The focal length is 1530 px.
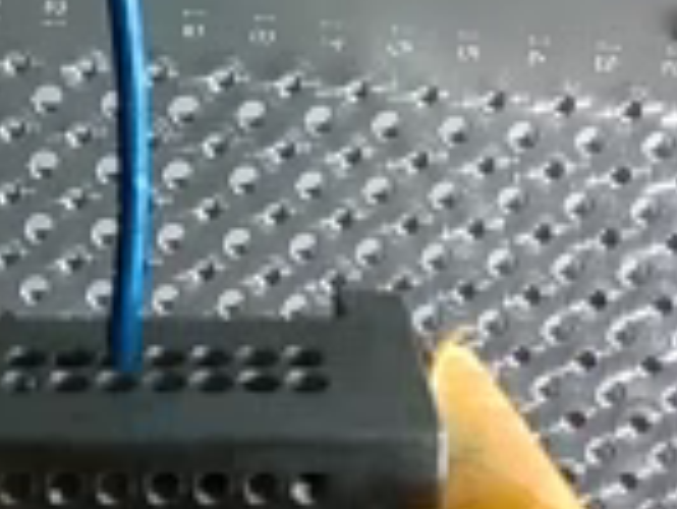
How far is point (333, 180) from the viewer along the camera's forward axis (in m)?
0.458

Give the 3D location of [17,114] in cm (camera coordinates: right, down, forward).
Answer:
(-9.3, -4.1, 43.8)

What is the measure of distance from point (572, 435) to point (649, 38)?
127 mm

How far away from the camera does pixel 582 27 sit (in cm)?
45.1

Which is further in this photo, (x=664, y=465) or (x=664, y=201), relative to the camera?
(x=664, y=465)

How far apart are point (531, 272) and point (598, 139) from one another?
44mm

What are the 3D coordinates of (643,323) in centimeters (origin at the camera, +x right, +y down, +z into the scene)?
(9.2, 2.1, 48.7)

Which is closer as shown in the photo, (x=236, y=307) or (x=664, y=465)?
(x=236, y=307)

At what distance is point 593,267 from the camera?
478mm

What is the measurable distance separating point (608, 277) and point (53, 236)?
0.553 feet

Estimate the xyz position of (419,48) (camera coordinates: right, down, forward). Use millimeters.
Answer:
(23, -60, 447)

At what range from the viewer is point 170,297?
18.28 inches

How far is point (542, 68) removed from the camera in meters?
0.454

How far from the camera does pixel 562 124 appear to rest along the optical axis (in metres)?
0.460

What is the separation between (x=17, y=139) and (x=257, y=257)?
0.264 feet

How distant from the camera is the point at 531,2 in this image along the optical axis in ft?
1.465

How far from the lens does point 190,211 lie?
1.493 feet

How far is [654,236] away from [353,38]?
111 mm

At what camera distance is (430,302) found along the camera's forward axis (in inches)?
18.75

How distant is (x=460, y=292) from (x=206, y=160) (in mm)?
90
